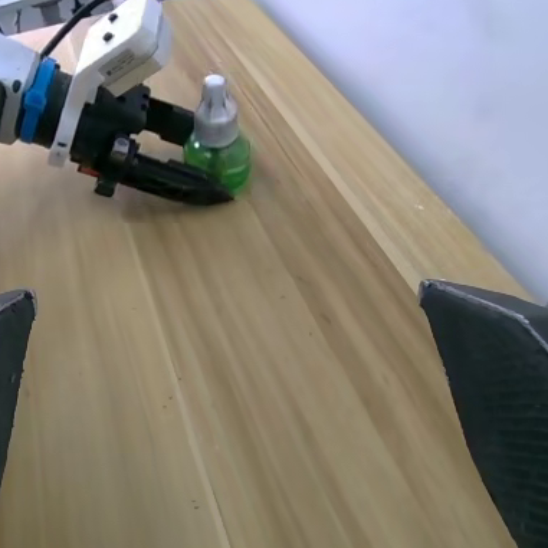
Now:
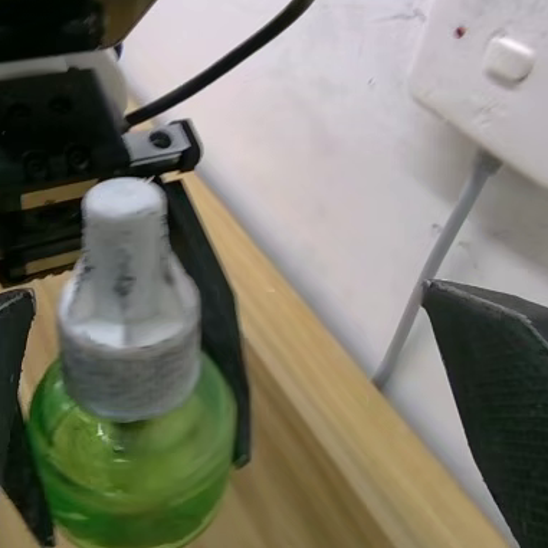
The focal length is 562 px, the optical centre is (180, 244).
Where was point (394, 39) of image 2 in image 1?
out of view
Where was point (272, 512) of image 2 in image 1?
[410, 442]
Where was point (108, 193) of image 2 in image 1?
moved
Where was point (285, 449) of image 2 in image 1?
[429, 376]
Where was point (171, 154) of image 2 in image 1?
moved
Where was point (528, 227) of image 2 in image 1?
out of view
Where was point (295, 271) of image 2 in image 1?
[451, 187]
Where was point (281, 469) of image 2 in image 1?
[422, 397]
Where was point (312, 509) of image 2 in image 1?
[460, 444]
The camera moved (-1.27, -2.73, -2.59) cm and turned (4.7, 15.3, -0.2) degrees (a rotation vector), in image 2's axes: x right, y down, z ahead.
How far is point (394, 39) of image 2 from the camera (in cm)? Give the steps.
In image 1: out of view, so can't triangulate
Estimated depth ≈ 30.5 cm
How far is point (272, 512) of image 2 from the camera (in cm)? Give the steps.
In image 1: (410, 442)
Lens distortion: small
Corrected for the turn = (410, 442) rotated by (-4.7, -15.3, 0.2) degrees = (252, 480)
Disparity in y = 480 − 512 = -32 px
Pixels from centre = 480 − 244 = 236 px
Depth = (focal length × move down − pixels from centre × move ahead) ÷ disparity = (562 × (-2.73) − 236 × (-2.59)) ÷ (-32) = (-1534.26 − (-611.24)) ÷ (-32) = -923.02 ÷ (-32) = 28.8 cm
